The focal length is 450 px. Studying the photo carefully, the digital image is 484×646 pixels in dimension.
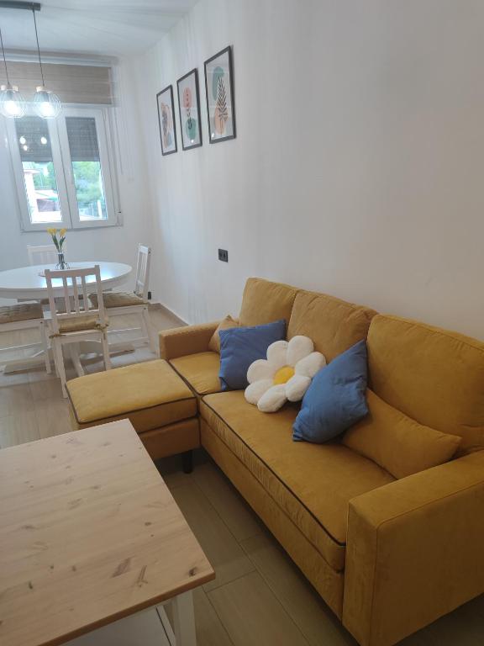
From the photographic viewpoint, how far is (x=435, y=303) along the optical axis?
1.85 metres

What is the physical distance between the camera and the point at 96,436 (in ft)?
6.06

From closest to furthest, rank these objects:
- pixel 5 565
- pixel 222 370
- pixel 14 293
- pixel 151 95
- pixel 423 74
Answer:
pixel 5 565, pixel 423 74, pixel 222 370, pixel 14 293, pixel 151 95

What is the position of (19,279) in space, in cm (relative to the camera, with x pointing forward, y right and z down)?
(350, -172, -33)

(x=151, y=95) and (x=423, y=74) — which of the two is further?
(x=151, y=95)

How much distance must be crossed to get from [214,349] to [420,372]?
1.46m

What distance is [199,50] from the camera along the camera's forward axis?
347 centimetres

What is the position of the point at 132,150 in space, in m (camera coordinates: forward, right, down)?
(5.21, -1.26, -1.98)

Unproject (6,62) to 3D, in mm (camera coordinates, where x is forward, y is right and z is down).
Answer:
(4359, -2269, -2504)

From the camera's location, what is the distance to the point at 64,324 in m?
3.38

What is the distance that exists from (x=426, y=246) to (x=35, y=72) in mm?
4418

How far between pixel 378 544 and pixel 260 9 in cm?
280

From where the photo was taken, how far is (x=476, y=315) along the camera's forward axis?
66.9 inches

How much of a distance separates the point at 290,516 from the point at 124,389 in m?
1.14

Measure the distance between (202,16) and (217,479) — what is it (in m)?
3.22

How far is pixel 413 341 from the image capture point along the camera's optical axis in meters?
1.64

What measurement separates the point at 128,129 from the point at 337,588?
16.6ft

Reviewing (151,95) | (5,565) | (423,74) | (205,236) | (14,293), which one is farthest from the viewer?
(151,95)

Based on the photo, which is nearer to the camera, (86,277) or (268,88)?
(268,88)

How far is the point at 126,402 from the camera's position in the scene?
2197mm

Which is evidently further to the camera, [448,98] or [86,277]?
[86,277]

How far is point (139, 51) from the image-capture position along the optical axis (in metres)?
4.64

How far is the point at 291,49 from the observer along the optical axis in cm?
243
